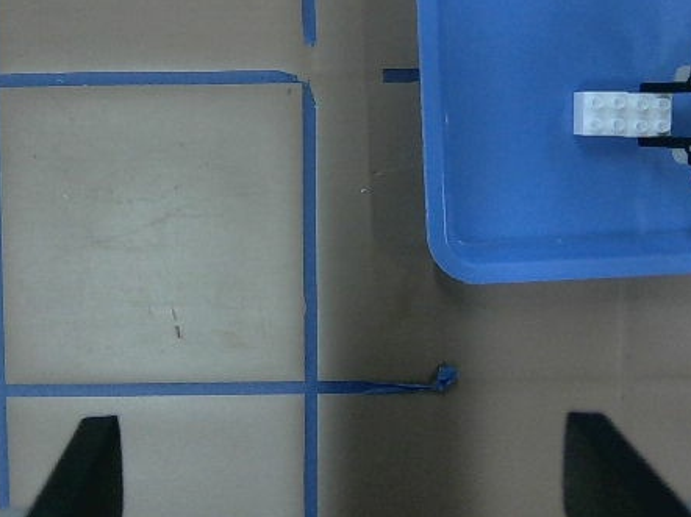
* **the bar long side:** 6.8 centimetres
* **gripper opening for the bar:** 3.3 centimetres
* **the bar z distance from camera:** 52.7 centimetres
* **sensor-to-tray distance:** 51.8 centimetres
